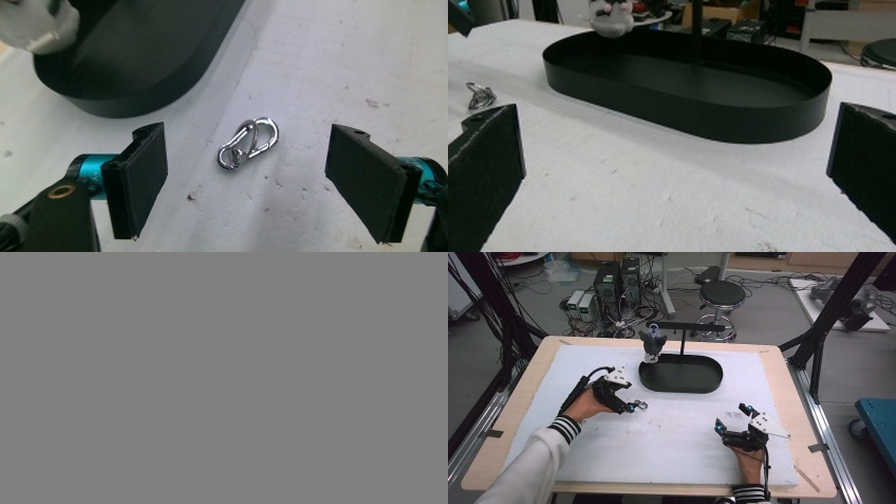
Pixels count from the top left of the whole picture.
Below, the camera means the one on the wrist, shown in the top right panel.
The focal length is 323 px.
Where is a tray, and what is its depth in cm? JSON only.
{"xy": [773, 121], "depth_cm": 21.8}
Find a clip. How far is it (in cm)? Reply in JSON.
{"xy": [478, 95], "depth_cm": 31.1}
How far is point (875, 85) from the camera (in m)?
0.305
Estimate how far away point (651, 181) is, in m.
0.198
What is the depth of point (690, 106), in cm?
23.4
